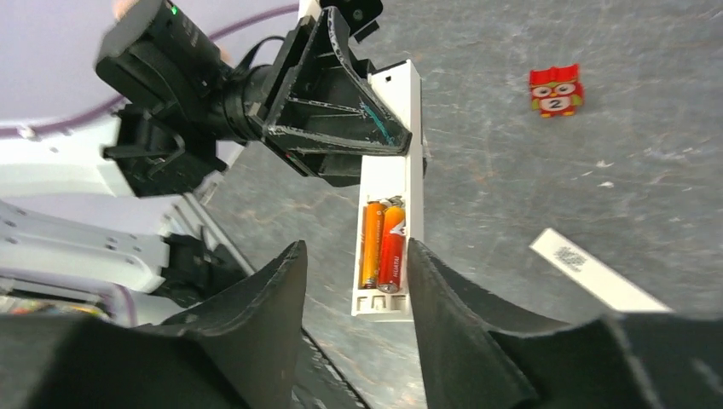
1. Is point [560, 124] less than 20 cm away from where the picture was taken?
no
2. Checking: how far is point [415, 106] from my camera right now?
around 21.6 cm
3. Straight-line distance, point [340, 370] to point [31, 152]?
around 38.3 cm
